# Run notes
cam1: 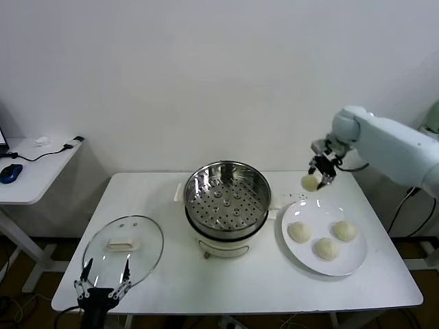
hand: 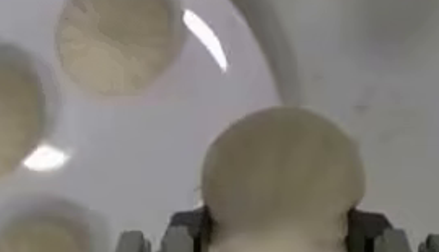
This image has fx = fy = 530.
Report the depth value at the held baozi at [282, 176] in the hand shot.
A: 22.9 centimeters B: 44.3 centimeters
A
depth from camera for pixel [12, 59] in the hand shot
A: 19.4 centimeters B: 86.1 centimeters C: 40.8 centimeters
C
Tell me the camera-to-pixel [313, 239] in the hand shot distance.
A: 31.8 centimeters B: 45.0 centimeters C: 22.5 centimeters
C
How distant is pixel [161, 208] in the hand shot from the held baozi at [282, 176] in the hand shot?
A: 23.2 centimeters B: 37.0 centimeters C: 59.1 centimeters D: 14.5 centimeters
A
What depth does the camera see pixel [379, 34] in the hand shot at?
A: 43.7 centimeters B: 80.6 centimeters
A
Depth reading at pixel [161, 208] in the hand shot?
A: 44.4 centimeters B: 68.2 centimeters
A
